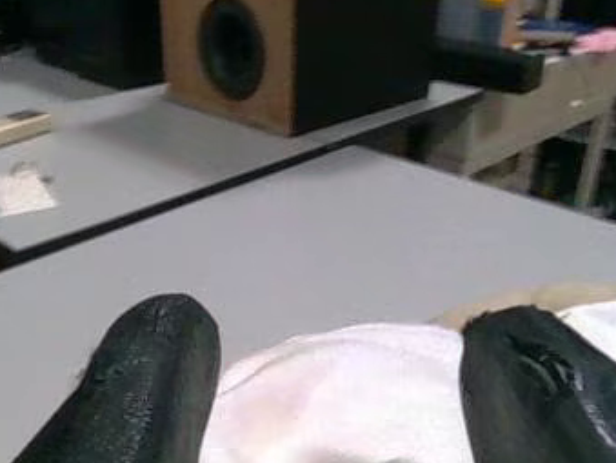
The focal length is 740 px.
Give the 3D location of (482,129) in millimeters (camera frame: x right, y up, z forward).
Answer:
(254, 146, 1107)

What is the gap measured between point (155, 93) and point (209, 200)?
0.341 metres

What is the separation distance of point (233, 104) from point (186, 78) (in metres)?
0.085

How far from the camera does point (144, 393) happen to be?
71 mm

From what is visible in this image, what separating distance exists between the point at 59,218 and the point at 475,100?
644 mm

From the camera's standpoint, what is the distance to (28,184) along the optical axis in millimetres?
692

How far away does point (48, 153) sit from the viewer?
781mm

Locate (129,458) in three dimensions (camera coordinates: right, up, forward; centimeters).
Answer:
(-1.6, -2.0, 6.3)

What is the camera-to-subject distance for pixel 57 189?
698mm

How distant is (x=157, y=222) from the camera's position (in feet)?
2.097

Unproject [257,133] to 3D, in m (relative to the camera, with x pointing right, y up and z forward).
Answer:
(-0.059, 0.109, 0.854)

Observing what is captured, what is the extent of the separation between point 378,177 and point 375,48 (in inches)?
8.03

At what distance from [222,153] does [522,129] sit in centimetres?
57.9

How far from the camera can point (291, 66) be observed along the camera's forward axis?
0.809m

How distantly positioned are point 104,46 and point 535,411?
3.253 feet

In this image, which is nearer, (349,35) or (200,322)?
(200,322)

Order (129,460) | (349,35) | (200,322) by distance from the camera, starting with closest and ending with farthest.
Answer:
(129,460)
(200,322)
(349,35)

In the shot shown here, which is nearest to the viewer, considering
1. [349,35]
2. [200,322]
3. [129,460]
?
[129,460]

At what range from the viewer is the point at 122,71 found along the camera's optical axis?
97.8cm

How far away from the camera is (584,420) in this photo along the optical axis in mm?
70

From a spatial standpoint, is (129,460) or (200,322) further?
(200,322)

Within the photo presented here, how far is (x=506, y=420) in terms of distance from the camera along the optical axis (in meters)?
0.083
